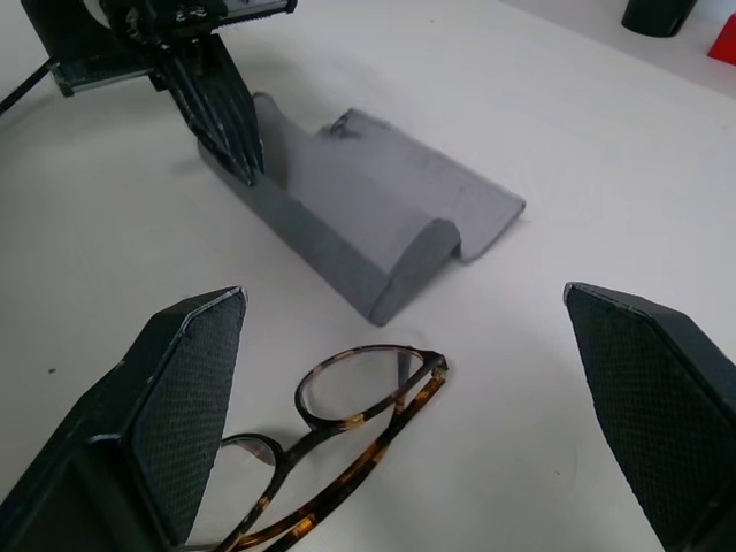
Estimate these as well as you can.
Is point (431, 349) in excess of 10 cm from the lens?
yep
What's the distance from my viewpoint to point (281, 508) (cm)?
about 15.4 cm
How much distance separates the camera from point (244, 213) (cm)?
about 25.5 cm
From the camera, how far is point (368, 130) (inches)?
about 12.5 in
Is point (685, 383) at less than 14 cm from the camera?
yep
